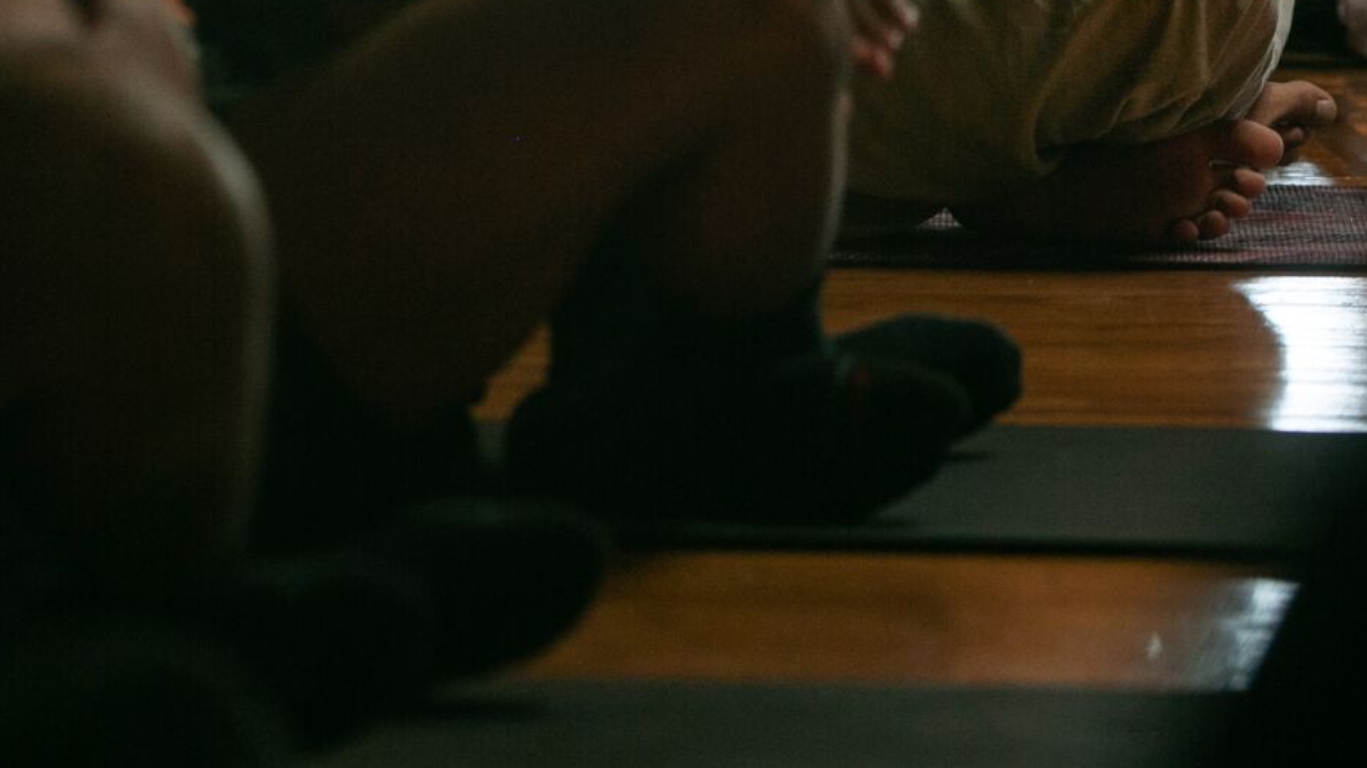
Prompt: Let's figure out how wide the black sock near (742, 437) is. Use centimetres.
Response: About 8.1 centimetres

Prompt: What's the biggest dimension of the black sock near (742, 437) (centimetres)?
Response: About 26.6 centimetres

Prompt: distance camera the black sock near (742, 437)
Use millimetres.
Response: About 2796 millimetres

